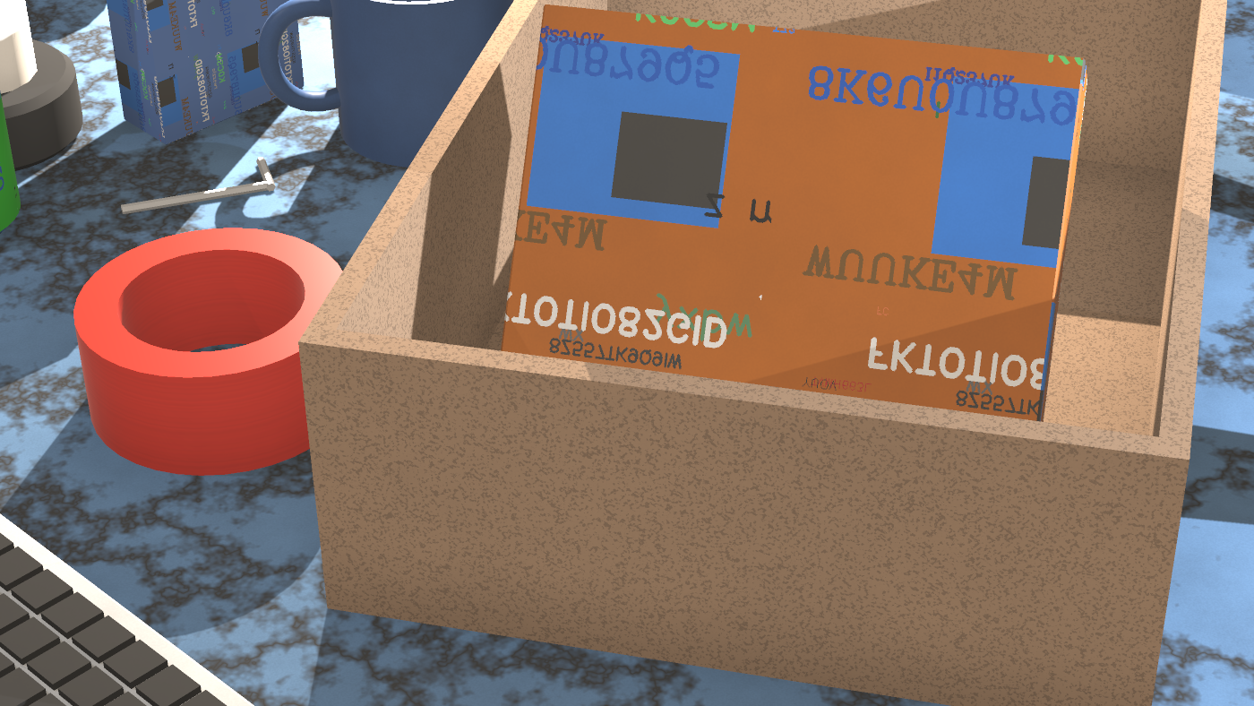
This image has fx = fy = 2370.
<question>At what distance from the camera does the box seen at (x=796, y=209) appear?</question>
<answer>87.5 cm.</answer>
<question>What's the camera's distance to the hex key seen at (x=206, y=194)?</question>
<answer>112.4 cm.</answer>
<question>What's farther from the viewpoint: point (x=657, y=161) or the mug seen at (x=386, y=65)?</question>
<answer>The mug seen at (x=386, y=65).</answer>
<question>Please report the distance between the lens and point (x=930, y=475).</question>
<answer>78.1 cm.</answer>
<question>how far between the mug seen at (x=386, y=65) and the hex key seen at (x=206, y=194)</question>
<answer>10.5 cm.</answer>
